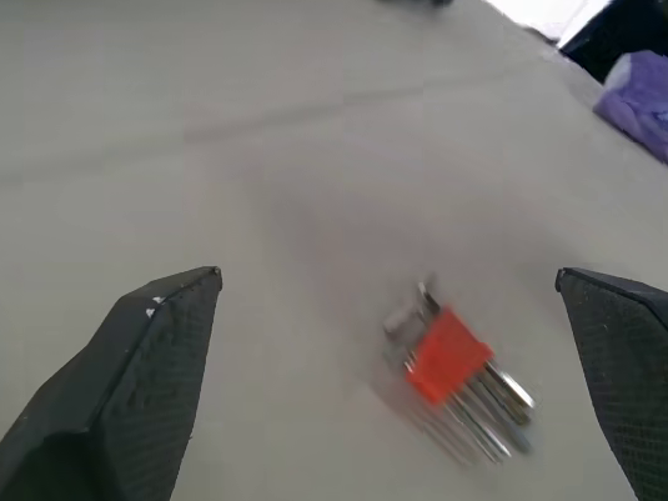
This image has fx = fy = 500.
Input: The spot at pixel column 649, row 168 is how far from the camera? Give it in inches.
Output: 18 in
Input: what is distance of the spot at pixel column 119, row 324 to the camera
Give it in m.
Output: 0.07 m
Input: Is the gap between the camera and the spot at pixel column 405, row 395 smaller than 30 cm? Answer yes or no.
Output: yes
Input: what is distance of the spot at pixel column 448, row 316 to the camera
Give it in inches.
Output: 8 in
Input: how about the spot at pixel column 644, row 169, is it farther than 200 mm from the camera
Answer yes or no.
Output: yes
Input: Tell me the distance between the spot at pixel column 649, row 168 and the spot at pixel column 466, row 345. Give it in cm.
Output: 39 cm
